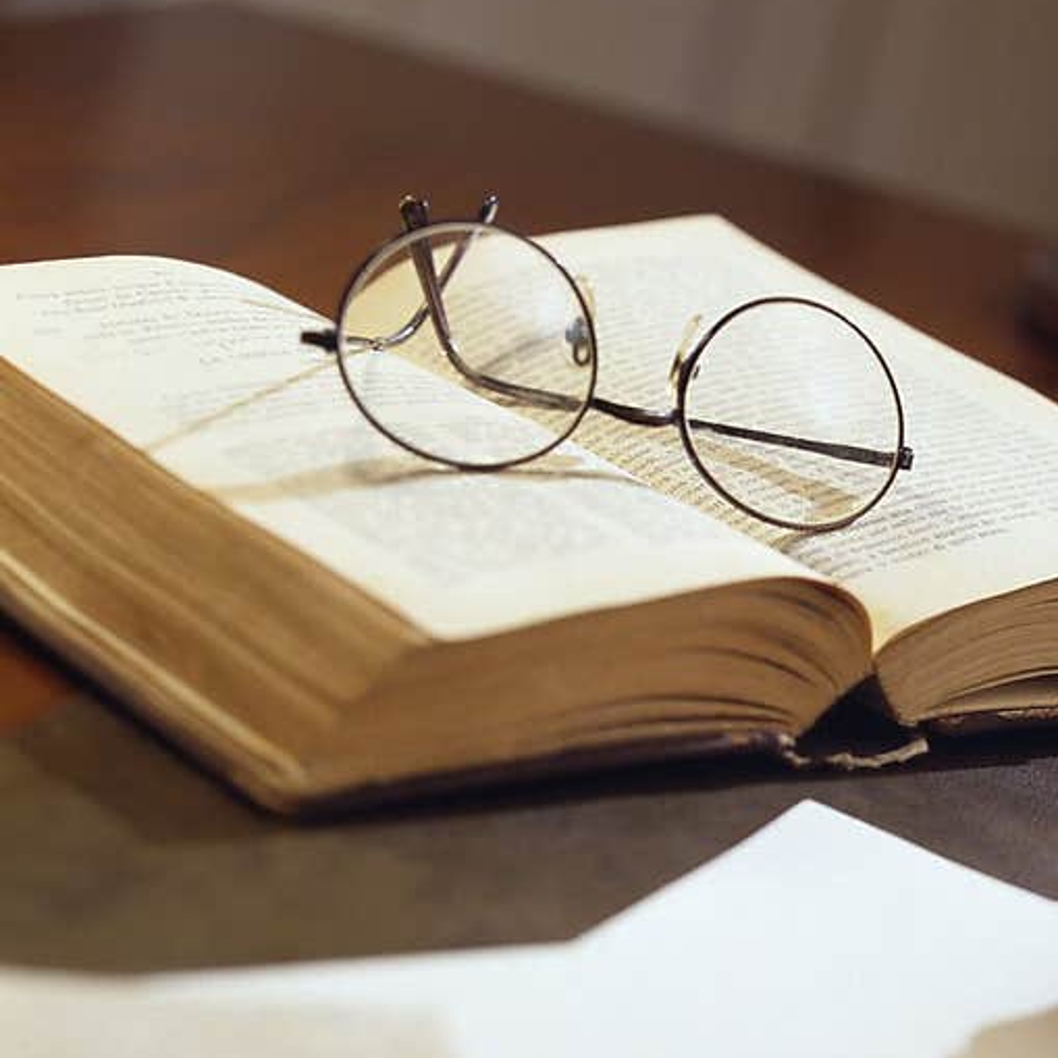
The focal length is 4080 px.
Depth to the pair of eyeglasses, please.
Roughly 82.9 cm

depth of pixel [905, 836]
Roughly 76.0 cm

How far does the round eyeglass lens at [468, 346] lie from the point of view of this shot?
Roughly 83.4 cm

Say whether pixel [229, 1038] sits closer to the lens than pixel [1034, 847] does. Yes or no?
Yes

